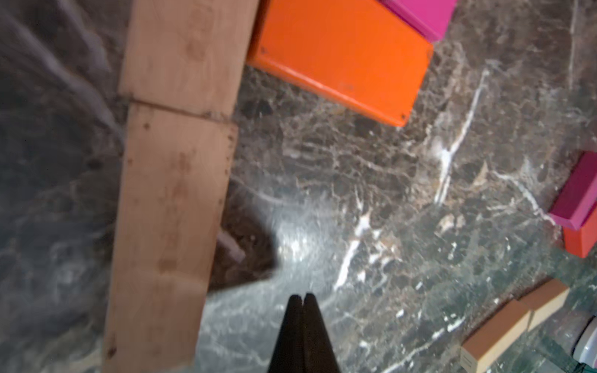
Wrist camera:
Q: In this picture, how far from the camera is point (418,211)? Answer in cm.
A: 13.7 cm.
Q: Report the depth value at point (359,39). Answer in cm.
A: 7.1 cm.
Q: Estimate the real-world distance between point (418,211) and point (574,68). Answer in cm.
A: 15.3 cm.
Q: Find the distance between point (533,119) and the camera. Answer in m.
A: 0.160 m.
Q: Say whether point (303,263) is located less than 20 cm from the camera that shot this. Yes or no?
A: Yes.
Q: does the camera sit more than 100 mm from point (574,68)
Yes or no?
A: Yes.
